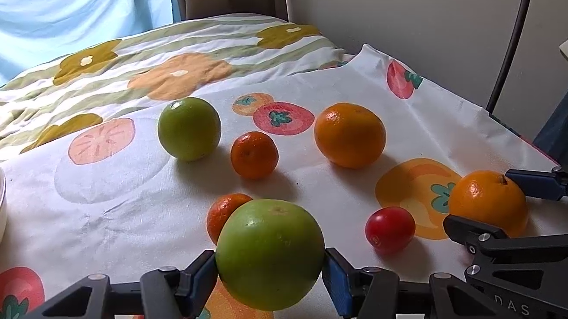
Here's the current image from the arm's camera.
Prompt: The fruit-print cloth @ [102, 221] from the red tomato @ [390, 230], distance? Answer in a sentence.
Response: The distance from the fruit-print cloth to the red tomato is 8.2 inches.

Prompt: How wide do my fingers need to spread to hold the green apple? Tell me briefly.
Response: For the green apple, the width is 1.8 inches.

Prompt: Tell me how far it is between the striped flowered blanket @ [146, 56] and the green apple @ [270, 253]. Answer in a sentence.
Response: The segment joining the striped flowered blanket and the green apple has a length of 39.3 inches.

